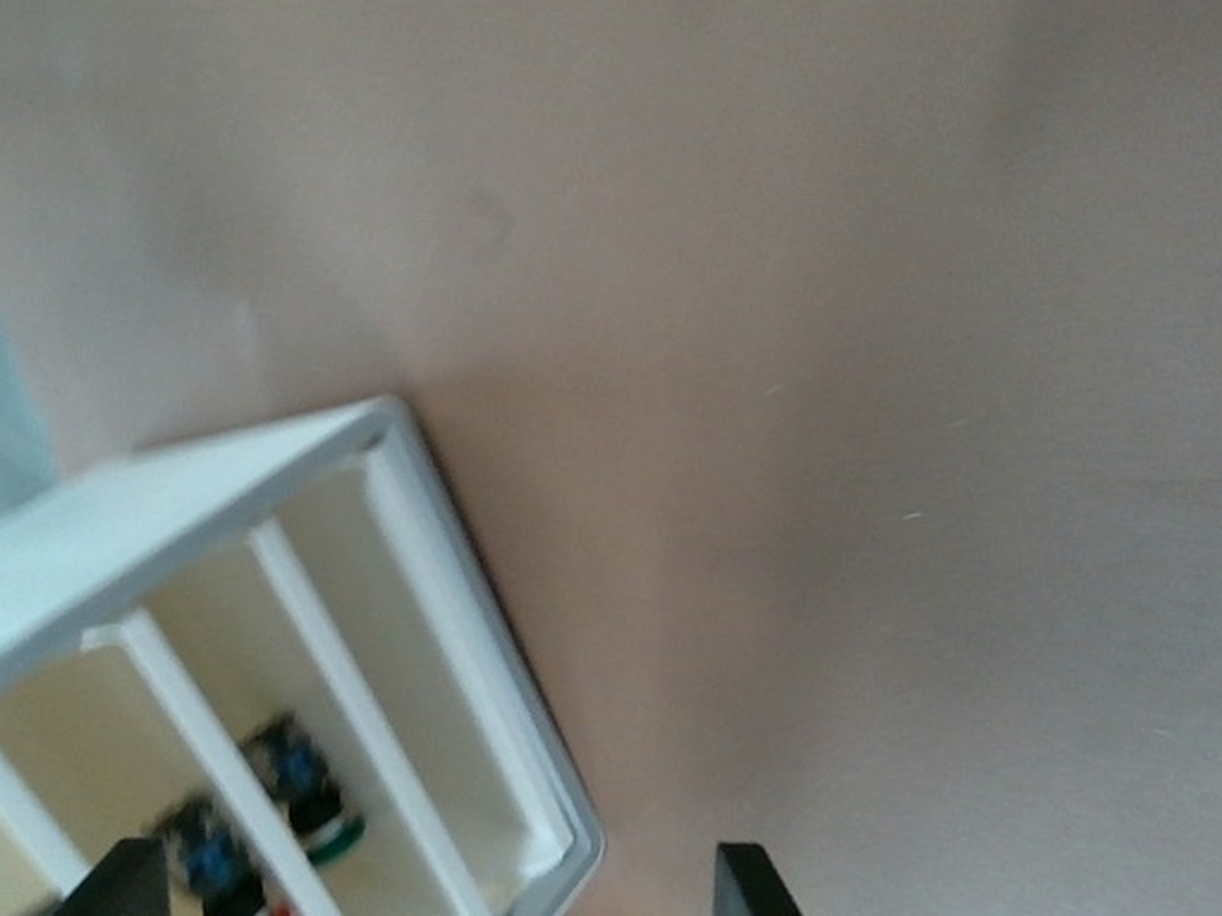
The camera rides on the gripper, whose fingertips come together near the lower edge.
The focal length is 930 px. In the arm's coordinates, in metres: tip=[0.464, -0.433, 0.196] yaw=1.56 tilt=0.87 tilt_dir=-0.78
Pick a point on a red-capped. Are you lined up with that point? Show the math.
Red-capped: pixel (233, 895)
Where the gripper would land if lowered straight down: (876, 421)
Gap right in the image ~ -0.187 m
Gap up in the image ~ -0.247 m
Image right, in the arm's axes = (cos(yaw), sin(yaw)) = (cos(1.56), sin(1.56)) = (0.011, 1.000)
Image up, in the arm's axes = (-sin(yaw), cos(yaw)) = (-1.000, 0.011)
Move = gap right * image right + gap up * image up = -0.187 * (0.011, 1.000) + (-0.247) * (-1.000, 0.011) = (0.245, -0.190) m
Goal = tip + move = (0.464, -0.433) + (0.245, -0.190) = (0.709, -0.623) m
Length of the move = sqrt(0.245**2 + (-0.190)**2) = 0.310 m
Lined up (within 0.02 m)? 0.310 >= 0.02, so no
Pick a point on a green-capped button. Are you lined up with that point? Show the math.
Green-capped button: pixel (314, 802)
Where the gripper would land if lowered straight down: (876, 421)
Gap right in the image ~ -0.222 m
Gap up in the image ~ -0.283 m
Image right, in the arm's axes = (cos(yaw), sin(yaw)) = (cos(1.56), sin(1.56)) = (0.011, 1.000)
Image up, in the arm's axes = (-sin(yaw), cos(yaw)) = (-1.000, 0.011)
Move = gap right * image right + gap up * image up = -0.222 * (0.011, 1.000) + (-0.283) * (-1.000, 0.011) = (0.281, -0.225) m
Goal = tip + move = (0.464, -0.433) + (0.281, -0.225) = (0.745, -0.658) m
Length of the move = sqrt(0.281**2 + (-0.225)**2) = 0.360 m
Lined up (within 0.02 m)? 0.360 >= 0.02, so no
